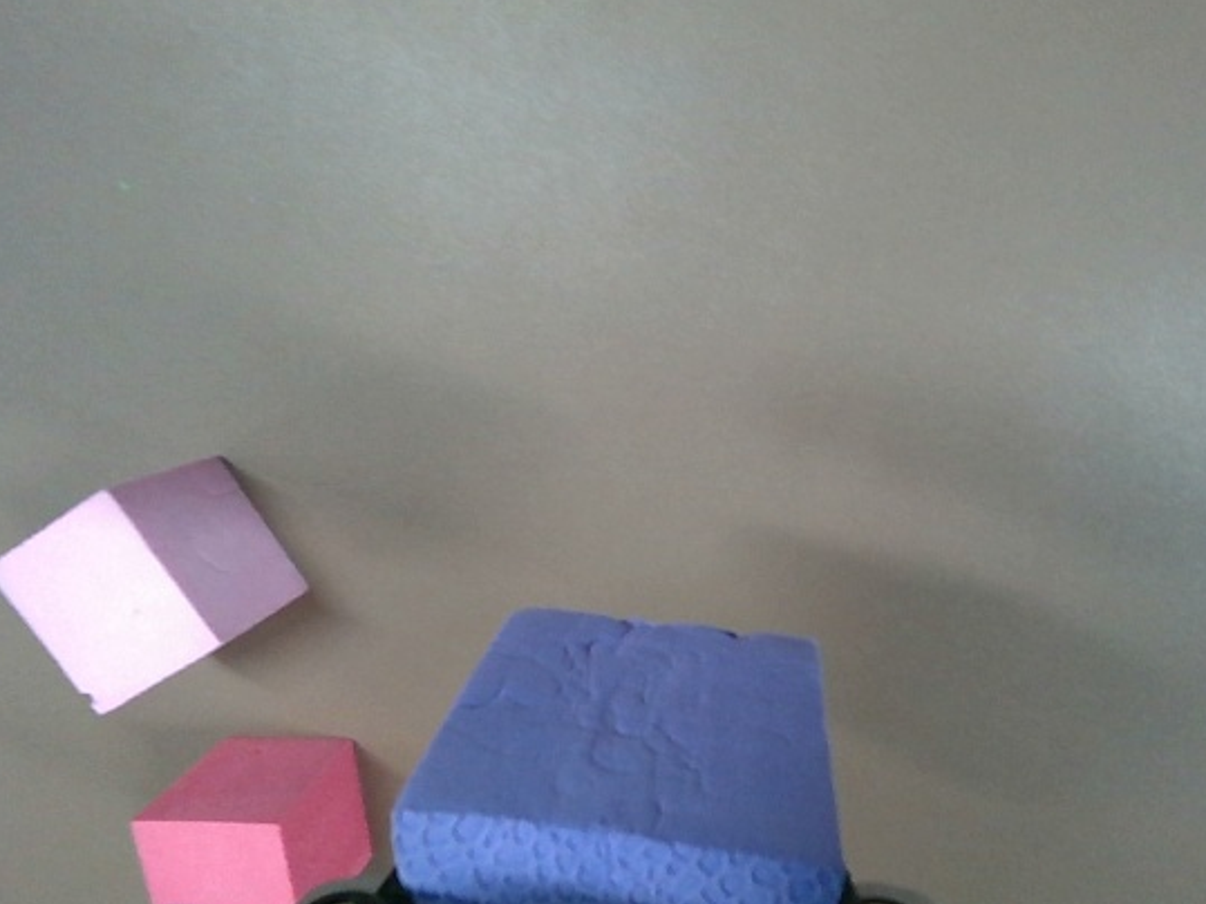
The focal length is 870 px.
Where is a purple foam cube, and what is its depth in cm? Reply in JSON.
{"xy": [618, 826], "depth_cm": 11.5}
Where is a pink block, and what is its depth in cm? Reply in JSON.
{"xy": [260, 822], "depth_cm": 31.5}
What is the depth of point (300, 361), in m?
0.324
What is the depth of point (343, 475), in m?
0.335
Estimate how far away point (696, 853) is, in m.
0.113
